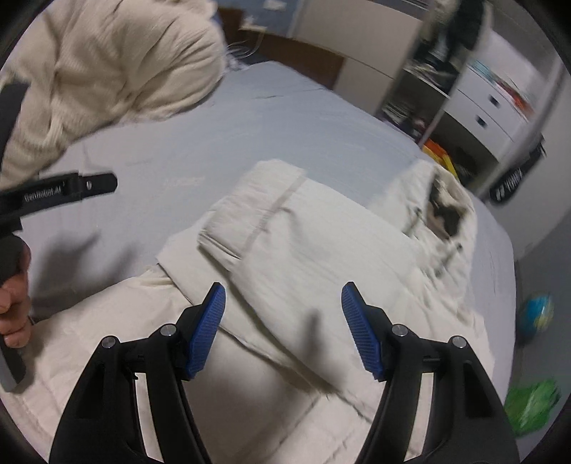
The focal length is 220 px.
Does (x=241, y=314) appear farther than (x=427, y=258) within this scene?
No

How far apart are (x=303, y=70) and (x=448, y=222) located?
1.047 meters

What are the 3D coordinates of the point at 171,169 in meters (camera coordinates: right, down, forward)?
(-0.206, -0.116, 0.354)

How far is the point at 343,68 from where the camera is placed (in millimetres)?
1189

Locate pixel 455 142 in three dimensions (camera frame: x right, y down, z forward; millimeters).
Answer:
(1433, -757, 1310)

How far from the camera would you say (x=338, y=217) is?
0.203 meters

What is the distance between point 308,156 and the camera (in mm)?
478

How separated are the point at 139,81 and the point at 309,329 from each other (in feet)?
2.060

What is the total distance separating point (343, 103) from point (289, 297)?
923 mm

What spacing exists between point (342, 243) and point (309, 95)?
812 mm

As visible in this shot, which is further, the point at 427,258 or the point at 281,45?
the point at 281,45

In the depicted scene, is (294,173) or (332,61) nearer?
(294,173)

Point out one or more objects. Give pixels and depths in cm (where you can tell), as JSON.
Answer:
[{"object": "cream puffer coat", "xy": [321, 271], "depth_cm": 17.9}, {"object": "green bag", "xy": [531, 403]}]

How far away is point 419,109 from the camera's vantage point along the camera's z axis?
1.302 meters

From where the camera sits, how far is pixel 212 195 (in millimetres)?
335

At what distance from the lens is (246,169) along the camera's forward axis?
1.303ft

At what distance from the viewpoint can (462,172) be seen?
1244mm

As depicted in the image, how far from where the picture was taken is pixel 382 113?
4.763ft
